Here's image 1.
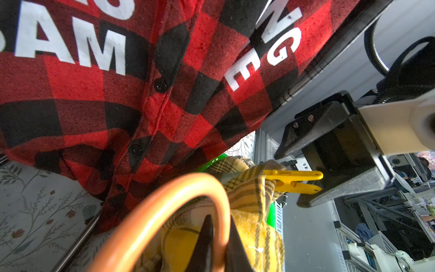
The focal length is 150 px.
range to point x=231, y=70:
150 mm.
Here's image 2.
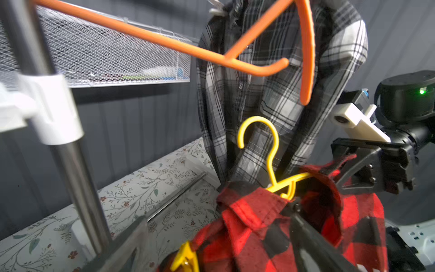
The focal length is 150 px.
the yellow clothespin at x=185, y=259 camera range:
157 mm.
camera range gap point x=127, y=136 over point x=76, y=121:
385 mm.
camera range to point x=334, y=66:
222 mm.
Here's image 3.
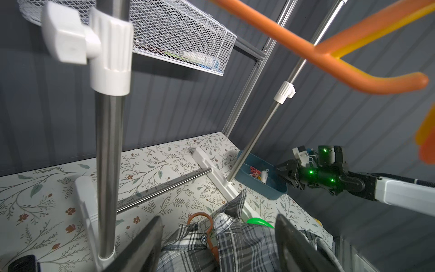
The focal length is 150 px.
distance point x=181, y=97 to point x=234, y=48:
288 mm.
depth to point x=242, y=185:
643 mm.
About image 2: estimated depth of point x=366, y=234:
242 mm.
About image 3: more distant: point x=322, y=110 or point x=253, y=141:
Point x=322, y=110.
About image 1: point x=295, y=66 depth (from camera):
163 mm.
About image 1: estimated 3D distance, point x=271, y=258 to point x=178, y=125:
127 mm.
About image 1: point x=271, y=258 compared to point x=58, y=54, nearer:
Point x=271, y=258.
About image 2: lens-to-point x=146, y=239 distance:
97 mm.
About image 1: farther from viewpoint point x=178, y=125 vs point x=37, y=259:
Point x=37, y=259.
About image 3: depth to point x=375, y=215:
578 mm.
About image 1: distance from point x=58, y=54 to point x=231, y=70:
144 mm.
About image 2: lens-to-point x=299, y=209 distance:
178 mm.
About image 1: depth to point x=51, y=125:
149 mm.
